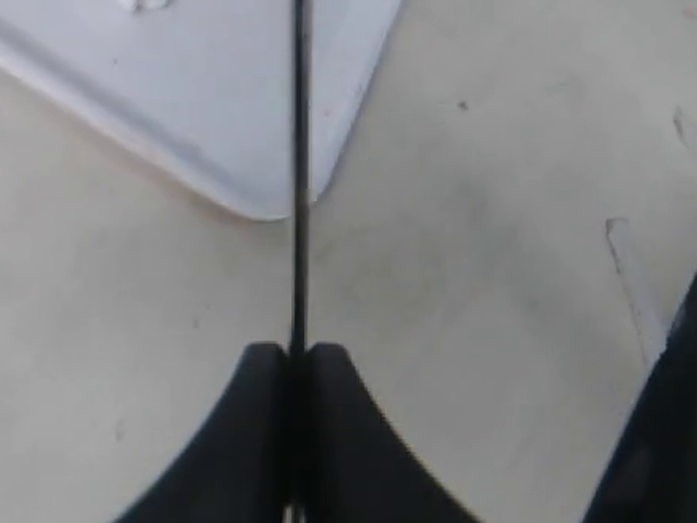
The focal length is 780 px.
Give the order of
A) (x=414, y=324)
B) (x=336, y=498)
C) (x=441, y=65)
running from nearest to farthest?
(x=336, y=498) → (x=414, y=324) → (x=441, y=65)

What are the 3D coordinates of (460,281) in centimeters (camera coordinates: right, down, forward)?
(4.5, 0.8, 32.6)

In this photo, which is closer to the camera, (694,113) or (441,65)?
(441,65)

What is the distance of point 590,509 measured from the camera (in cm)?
33.7

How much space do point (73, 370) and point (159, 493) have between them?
0.540 ft

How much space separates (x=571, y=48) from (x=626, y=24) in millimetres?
58

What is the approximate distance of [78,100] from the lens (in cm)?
23.9

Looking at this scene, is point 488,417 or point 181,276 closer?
point 181,276

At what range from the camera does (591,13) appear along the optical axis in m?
0.427

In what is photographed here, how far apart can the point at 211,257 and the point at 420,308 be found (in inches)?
3.56

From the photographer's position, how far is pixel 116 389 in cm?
23.5

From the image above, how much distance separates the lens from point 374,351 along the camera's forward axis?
0.963 feet

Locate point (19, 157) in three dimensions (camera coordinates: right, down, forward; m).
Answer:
(-0.101, -0.032, 0.232)

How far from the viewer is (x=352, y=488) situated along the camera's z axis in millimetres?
80

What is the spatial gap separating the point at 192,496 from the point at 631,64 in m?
0.420

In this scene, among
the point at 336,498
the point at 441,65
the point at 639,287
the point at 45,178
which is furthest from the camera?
the point at 639,287

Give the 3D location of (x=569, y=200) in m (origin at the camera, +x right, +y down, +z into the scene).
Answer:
(0.104, -0.029, 0.379)

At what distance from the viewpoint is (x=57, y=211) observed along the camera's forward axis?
9.28 inches

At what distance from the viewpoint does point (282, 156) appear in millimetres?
288

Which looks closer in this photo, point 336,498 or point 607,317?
point 336,498

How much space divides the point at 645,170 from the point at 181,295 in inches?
10.76

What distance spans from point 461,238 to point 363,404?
0.788ft

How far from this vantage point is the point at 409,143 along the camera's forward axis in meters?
0.328
